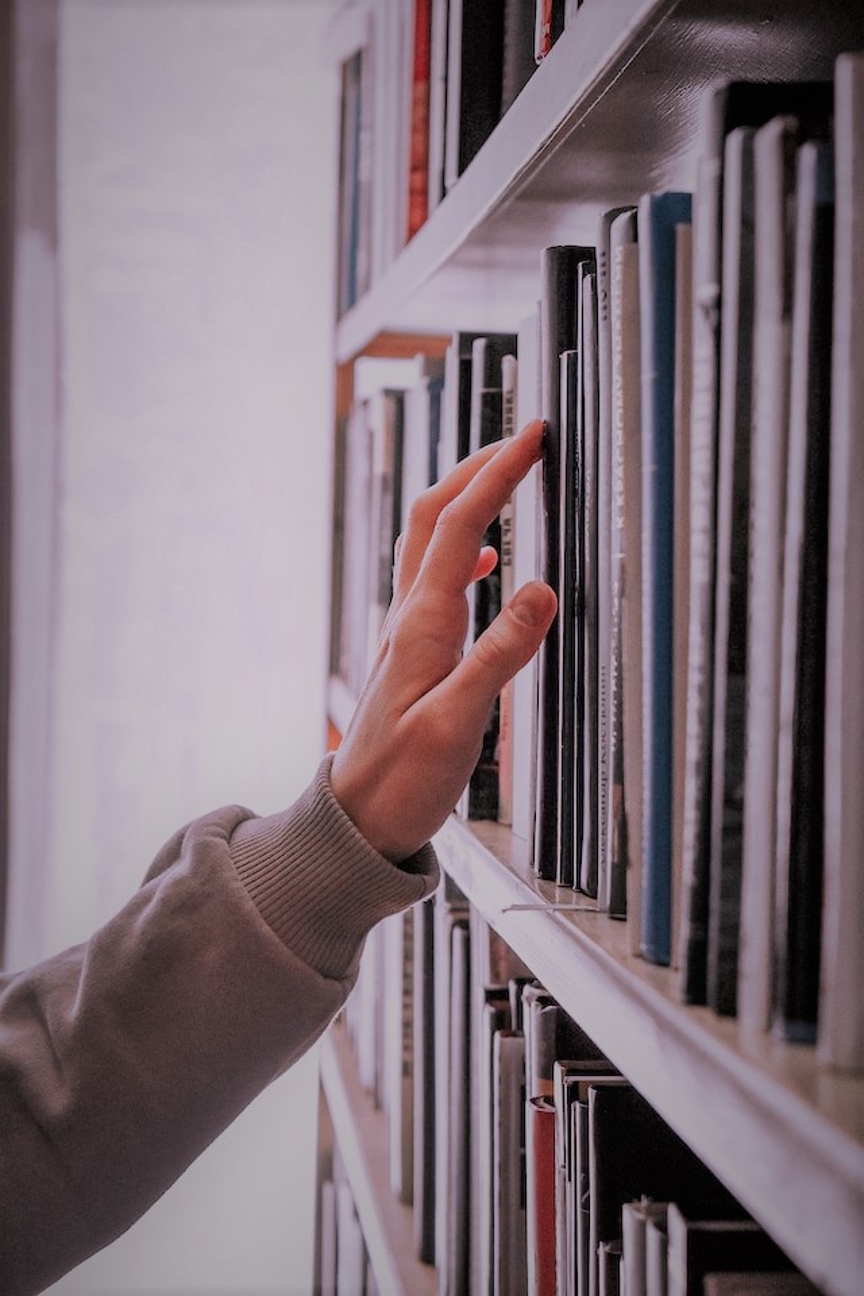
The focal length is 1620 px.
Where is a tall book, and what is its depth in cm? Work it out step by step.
Location: (701, 506)
Opposite edges: (687, 999), (735, 81)
Size in the image = √((735 − 687)² + (999 − 81)²) = 919 px
Real size ≈ 28.2 cm
Depth = focal length × real size ÷ size in the image = 1620 × 28.2 ÷ 919 = 49.7 cm
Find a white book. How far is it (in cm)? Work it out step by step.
Location: (766, 555)
Opposite edges: (752, 1028), (786, 116)
Size in the image = √((786 − 752)² + (1028 − 116)²) = 913 px
Real size ≈ 26.5 cm
Depth = focal length × real size ÷ size in the image = 1620 × 26.5 ÷ 913 = 47.0 cm
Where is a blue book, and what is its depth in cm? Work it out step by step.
Location: (659, 566)
Opposite edges: (654, 960), (659, 193)
Size in the image = √((659 − 654)² + (960 − 193)²) = 767 px
Real size ≈ 25.3 cm
Depth = focal length × real size ÷ size in the image = 1620 × 25.3 ÷ 767 = 53.4 cm
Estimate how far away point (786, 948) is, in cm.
45.9
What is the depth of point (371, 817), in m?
0.672
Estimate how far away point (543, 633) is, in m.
0.619
